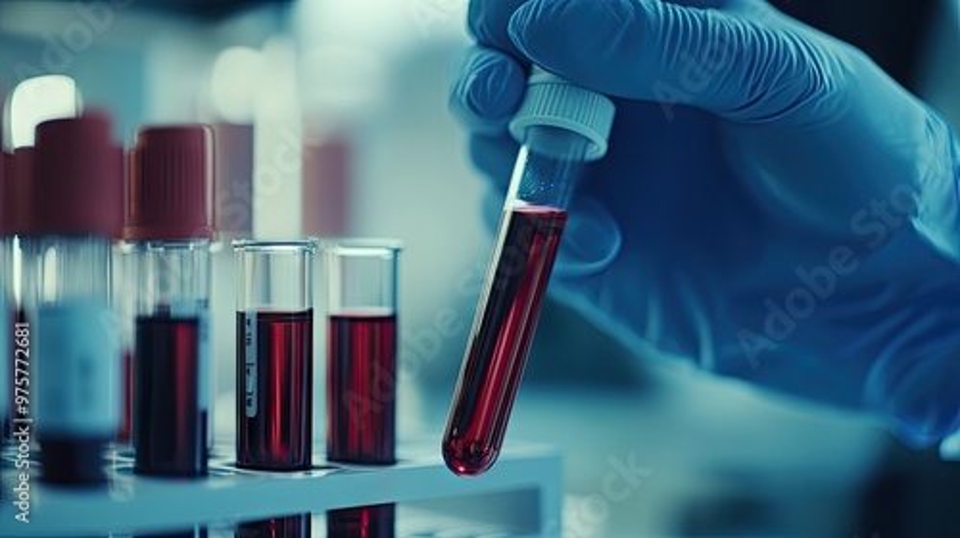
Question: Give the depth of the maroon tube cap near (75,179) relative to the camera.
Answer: approximately 37.9 cm

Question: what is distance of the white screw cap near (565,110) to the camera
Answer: approximately 41.1 cm

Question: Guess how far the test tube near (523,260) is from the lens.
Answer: approximately 40.4 cm

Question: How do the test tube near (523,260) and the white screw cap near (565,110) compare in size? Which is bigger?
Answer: the test tube

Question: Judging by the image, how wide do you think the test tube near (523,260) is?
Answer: approximately 1.4 cm

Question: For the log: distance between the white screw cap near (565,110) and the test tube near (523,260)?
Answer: approximately 3.8 cm

